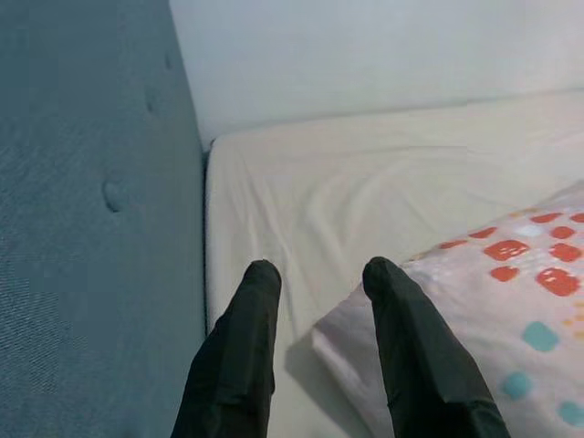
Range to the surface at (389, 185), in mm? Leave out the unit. 751
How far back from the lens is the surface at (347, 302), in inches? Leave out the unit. 16.5
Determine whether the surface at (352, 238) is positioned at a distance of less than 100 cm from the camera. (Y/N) Y
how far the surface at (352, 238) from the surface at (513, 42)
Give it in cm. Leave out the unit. 72.4
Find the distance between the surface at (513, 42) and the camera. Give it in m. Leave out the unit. 0.936
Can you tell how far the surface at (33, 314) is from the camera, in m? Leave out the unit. 0.151
